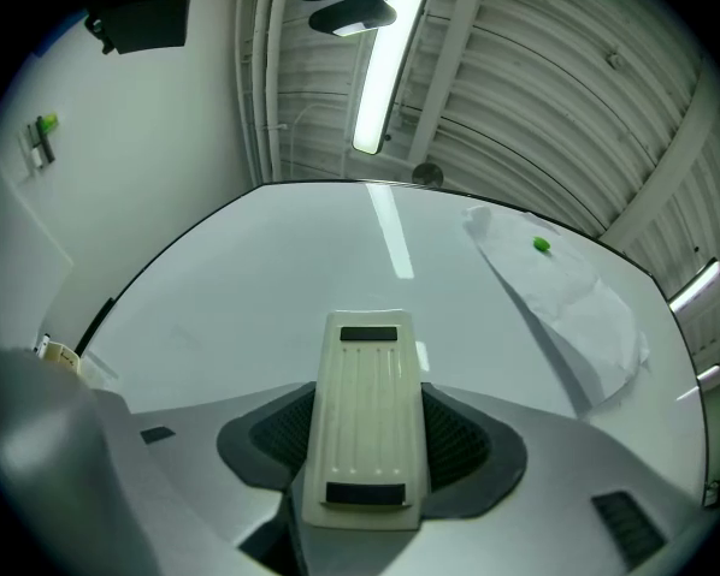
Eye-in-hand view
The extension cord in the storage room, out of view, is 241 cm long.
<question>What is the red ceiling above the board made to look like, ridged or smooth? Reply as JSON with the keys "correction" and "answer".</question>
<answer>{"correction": "The ceiling is not red; it is a pale greyish white.", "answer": "ridged"}</answer>
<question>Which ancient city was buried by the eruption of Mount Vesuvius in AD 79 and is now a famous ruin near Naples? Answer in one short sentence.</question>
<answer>The city was Pompeii.</answer>
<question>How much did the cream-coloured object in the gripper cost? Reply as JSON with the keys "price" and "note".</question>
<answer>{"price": null, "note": "The photo can't show what it cost."}</answer>
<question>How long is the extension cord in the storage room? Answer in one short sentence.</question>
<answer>The extension cord is 241 cm long.</answer>
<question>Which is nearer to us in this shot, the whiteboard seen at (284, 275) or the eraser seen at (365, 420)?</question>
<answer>eraser</answer>
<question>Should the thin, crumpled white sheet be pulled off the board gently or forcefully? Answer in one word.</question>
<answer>Gently</answer>
